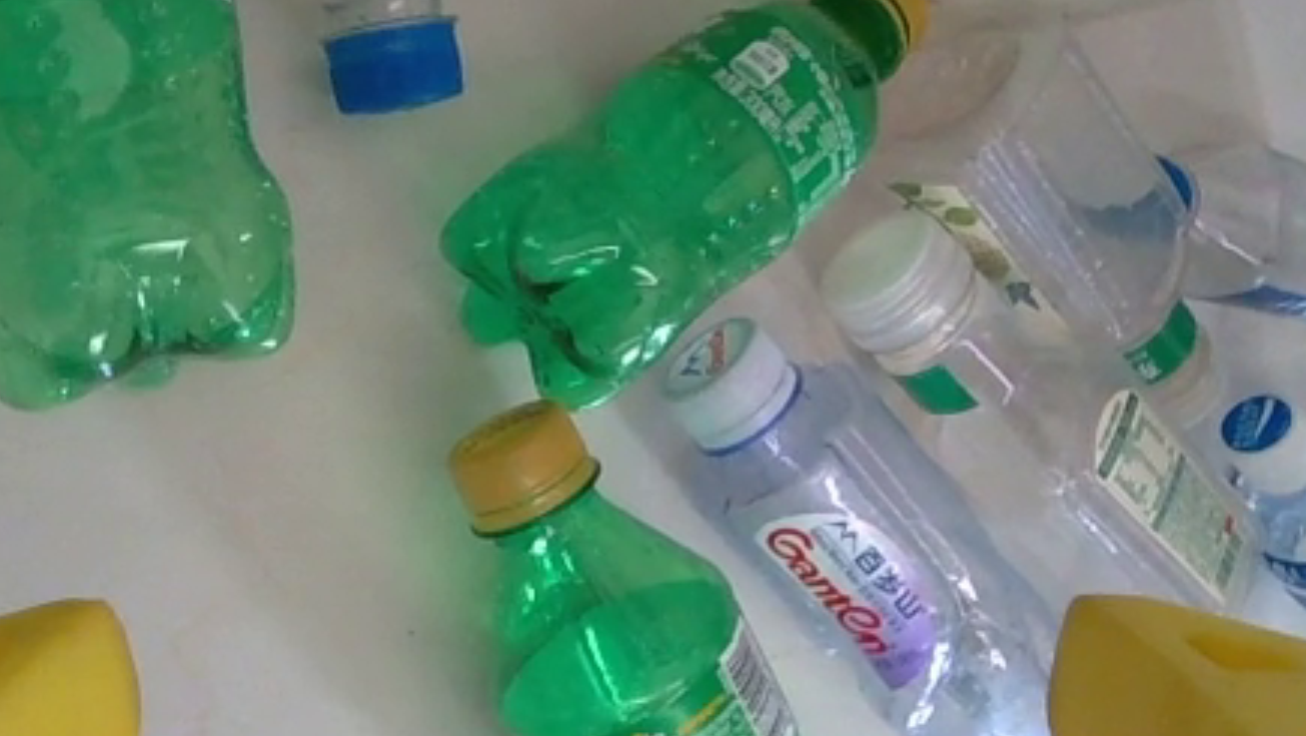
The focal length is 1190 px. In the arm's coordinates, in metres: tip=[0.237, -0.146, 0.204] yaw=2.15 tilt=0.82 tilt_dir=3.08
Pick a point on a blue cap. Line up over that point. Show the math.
Blue cap: pixel (406, 64)
Going straight down, the gripper lands at: (120, 522)
Gap right in the picture ≈ 0.050 m
Gap up in the picture ≈ 0.100 m
Picture right, in the arm's axes = (cos(yaw), sin(yaw)) = (cos(2.15), sin(2.15)) = (-0.547, 0.837)
Picture up, in the arm's axes = (-sin(yaw), cos(yaw)) = (-0.837, -0.547)
Move = gap right × picture right + gap up × picture up = 0.050 × (-0.547, 0.837) + 0.100 × (-0.837, -0.547) = (-0.111, -0.013) m
Target = tip + move = (0.237, -0.146) + (-0.111, -0.013) = (0.126, -0.159) m
Distance to move = √((-0.111)² + (-0.013)²) = 0.112 m
Lined up before moving (within 0.02 m)? 0.112 ≥ 0.02, so no
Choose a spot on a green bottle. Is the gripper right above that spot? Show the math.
Green bottle: pixel (121, 244)
Going straight down, the gripper lands at: (120, 522)
Gap right in the picture ≈ -0.014 m
Gap up in the picture ≈ 0.051 m
Picture right, in the arm's axes = (cos(yaw), sin(yaw)) = (cos(2.15), sin(2.15)) = (-0.547, 0.837)
Picture up, in the arm's axes = (-sin(yaw), cos(yaw)) = (-0.837, -0.547)
Move = gap right × picture right + gap up × picture up = -0.014 × (-0.547, 0.837) + 0.051 × (-0.837, -0.547) = (-0.035, -0.040) m
Target = tip + move = (0.237, -0.146) + (-0.035, -0.040) = (0.202, -0.186) m
Distance to move = √((-0.035)² + (-0.040)²) = 0.053 m
Lined up (within 0.02 m)? 0.053 ≥ 0.02, so no
